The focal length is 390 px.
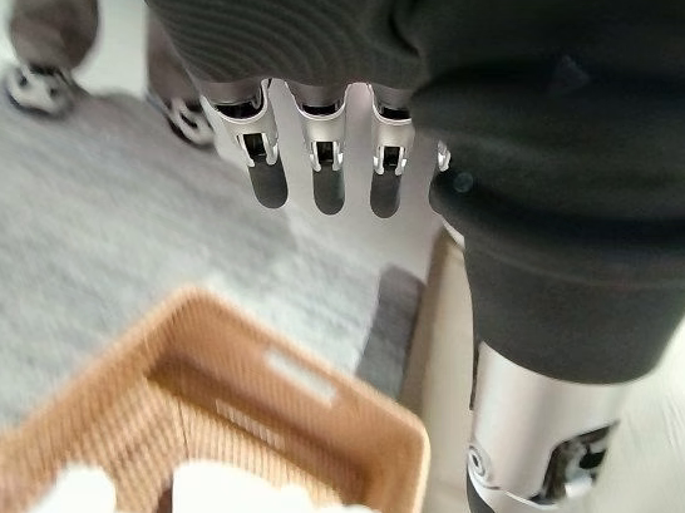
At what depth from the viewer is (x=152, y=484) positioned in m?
0.339

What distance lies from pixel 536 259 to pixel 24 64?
1.049 meters

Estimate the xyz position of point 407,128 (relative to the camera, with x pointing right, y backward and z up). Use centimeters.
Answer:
(2.2, -13.8, 4.4)

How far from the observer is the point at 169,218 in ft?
2.494

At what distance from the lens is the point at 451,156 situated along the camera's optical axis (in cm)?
6.9

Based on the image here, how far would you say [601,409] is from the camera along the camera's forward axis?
9.9 centimetres

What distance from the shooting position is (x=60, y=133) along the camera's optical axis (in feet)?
2.591

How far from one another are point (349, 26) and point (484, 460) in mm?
130

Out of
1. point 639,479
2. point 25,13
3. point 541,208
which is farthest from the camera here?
point 25,13

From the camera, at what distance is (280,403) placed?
15.74 inches

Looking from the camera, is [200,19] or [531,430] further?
[531,430]

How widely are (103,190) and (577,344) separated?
0.821 metres

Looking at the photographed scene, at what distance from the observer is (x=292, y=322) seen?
2.354ft

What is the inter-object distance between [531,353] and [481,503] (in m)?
0.077

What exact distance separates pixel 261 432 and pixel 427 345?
0.249 meters

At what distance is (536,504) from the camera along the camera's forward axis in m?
0.124

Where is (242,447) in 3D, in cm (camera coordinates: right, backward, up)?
(-10.3, -39.5, -19.8)

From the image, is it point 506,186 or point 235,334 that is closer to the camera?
point 506,186

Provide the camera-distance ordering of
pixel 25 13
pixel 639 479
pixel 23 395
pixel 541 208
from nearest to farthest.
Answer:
pixel 541 208 → pixel 639 479 → pixel 23 395 → pixel 25 13

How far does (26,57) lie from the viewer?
80.3 centimetres

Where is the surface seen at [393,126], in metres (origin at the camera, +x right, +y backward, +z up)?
(0.018, -0.139, 0.045)

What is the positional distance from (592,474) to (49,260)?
2.280 ft

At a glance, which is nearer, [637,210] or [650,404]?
[637,210]
